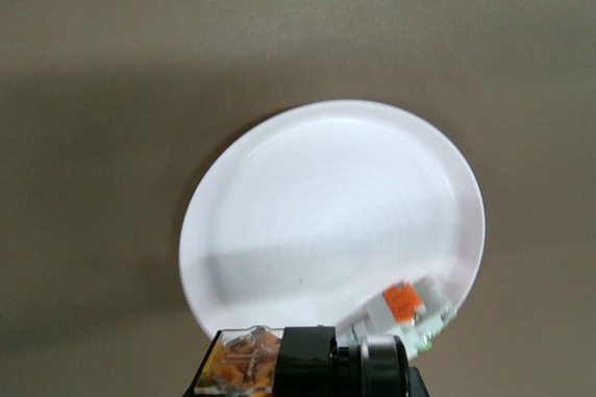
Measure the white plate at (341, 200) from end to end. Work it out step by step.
Actual size ≈ 17.4 cm
Edges: (182, 226), (481, 199)
Size in the image = √((481 − 182)² + (226 − 199)²) = 300 px
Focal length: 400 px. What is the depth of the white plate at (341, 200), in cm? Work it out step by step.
Depth = focal length × actual size ÷ size in the image = 400 × 17.4 ÷ 300 = 23.2 cm
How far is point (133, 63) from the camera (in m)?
0.194
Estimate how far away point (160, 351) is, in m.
0.263
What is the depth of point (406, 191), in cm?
24.7
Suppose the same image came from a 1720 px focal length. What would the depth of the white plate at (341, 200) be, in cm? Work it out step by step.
Depth = focal length × actual size ÷ size in the image = 1720 × 17.4 ÷ 300 = 99.8 cm
